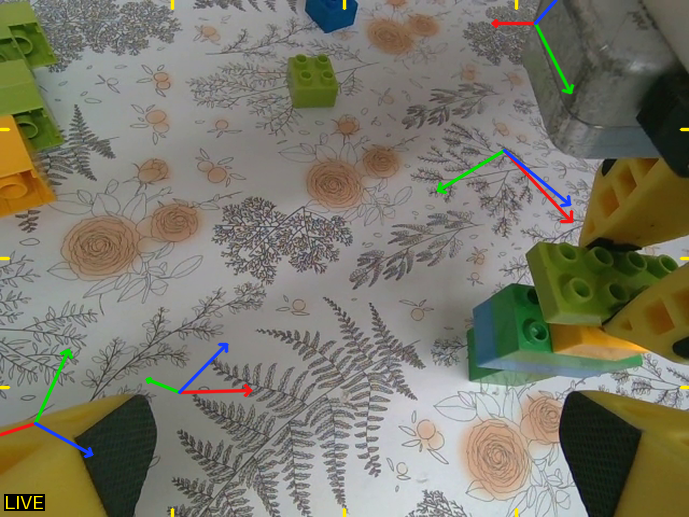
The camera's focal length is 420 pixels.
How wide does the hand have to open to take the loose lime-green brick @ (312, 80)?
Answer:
~36 mm
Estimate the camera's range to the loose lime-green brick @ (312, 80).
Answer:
~301 mm
